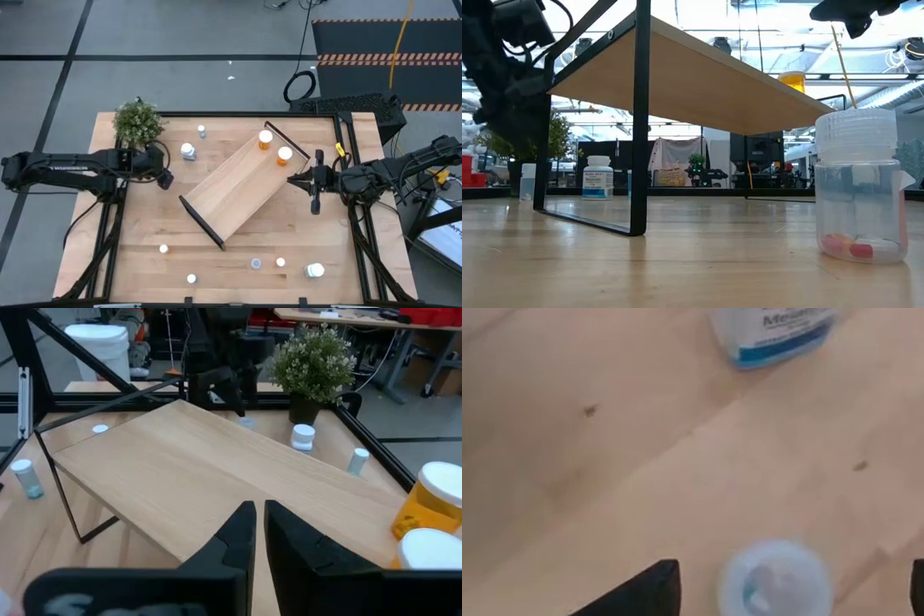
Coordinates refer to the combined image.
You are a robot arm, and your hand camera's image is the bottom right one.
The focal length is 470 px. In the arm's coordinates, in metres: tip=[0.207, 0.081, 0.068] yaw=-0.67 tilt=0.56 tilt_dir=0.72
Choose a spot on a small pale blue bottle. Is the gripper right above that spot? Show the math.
Small pale blue bottle: pixel (776, 596)
Going straight down, the gripper lands at: (754, 588)
Offset right in the image ~ 0.009 m
Offset up in the image ~ -0.005 m
Image right, in the arm's axes = (cos(yaw), sin(yaw)) = (cos(-0.67), sin(-0.67)) = (0.784, -0.621)
Image up, in the arm's axes = (-sin(yaw), cos(yaw)) = (0.621, 0.784)
Move = offset right * image right + offset up * image up = 0.009 * (0.784, -0.621) + (-0.005) * (0.621, 0.784) = (0.004, -0.010) m
New position = tip + move = (0.207, 0.081) + (0.004, -0.010) = (0.211, 0.071) m
Distance to move = sqrt(0.004**2 + (-0.010)**2) = 0.011 m
Lined up (within 0.02 m)? 0.011 < 0.02, so yes
